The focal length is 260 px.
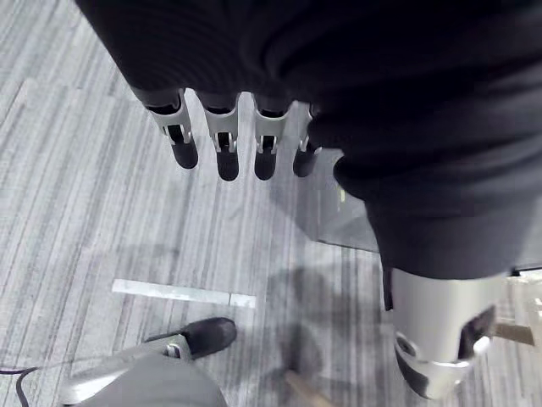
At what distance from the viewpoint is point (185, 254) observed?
1.922 ft

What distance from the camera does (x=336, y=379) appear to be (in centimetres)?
56.5

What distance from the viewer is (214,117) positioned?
12.9 centimetres

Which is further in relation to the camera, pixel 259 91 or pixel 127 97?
pixel 127 97

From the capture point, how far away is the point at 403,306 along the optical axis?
0.243 ft

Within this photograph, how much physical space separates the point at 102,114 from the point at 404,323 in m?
0.80

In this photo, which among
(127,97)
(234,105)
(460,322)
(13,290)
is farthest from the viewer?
(127,97)

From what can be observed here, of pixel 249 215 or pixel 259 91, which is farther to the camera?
pixel 249 215

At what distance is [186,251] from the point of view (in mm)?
588

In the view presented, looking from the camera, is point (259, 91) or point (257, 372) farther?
point (257, 372)

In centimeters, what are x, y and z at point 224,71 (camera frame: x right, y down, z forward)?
(-1.4, -3.7, 6.7)

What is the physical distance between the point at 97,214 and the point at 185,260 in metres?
0.22

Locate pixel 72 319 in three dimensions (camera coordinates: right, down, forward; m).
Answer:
(-0.410, 0.215, 0.514)

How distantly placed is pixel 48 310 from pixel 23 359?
91 mm

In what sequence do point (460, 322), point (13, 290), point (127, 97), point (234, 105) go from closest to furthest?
point (460, 322) → point (234, 105) → point (13, 290) → point (127, 97)

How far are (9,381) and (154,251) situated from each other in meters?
0.34

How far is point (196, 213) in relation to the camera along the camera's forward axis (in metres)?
0.62

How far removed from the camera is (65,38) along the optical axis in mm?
695

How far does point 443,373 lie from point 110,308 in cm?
61.9

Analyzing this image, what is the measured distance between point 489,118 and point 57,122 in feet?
2.75

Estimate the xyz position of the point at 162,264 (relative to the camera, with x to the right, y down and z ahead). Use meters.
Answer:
(-0.257, 0.116, 0.572)

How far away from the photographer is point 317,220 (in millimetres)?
666

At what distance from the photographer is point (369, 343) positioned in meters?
0.60
